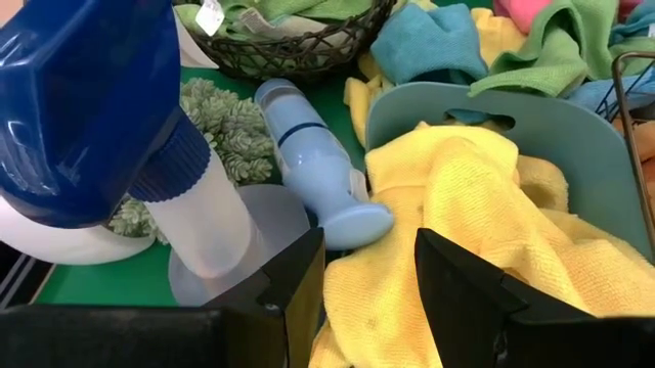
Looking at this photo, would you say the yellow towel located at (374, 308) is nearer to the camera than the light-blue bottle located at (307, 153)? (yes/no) yes
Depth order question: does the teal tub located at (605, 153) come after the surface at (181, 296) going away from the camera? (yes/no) yes
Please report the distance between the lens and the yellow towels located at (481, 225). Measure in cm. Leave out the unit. 19.4
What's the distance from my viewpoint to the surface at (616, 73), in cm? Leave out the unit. 25.7
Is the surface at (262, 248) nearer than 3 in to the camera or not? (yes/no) no
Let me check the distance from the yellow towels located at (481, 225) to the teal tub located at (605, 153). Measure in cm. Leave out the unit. 14.1
